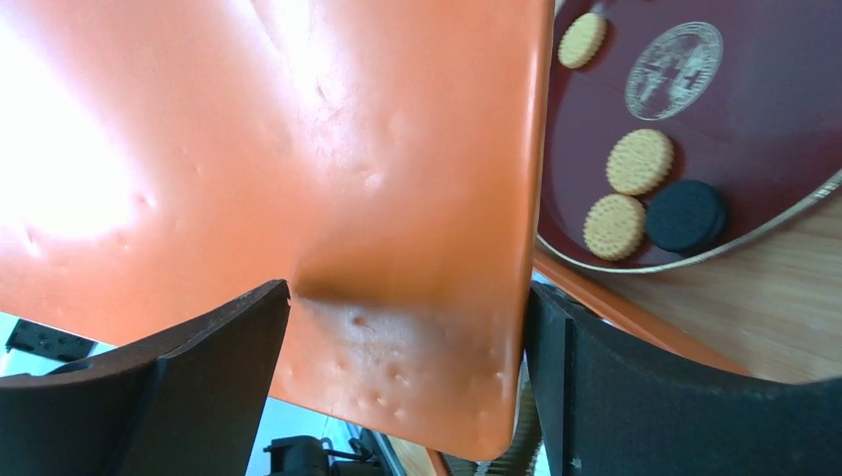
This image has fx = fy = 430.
(1) If a scanner read this picture from top to bottom, which of the tan cookie at pixel (638, 166) or the golden cookie at pixel (583, 37) would get scanned first?
Solution: the golden cookie
(2) Is the gripper's horizontal pixel coordinate larger or smaller than the black cookie at pixel (688, 208)'s, when x is measured from the left edge of the camera image?
Solution: smaller
(3) Nudging the golden cookie at pixel (583, 37) sideways with fingers on its left side in the camera's view: toward the gripper or away from the gripper?
Solution: away from the gripper
(4) Would `dist(the black cookie at pixel (688, 208)) < dist(the golden cookie at pixel (583, 37))` evaluate to true, with dist measured from the camera?
Solution: yes
(5) The golden cookie at pixel (583, 37) would fall on which page of a book spread, right or left, if the image is printed mirrored?
Solution: left
(6) To push the tan cookie at pixel (638, 166) off the farther of the photo's left and right edges, which side of it do I poke, right or left?
Solution: right
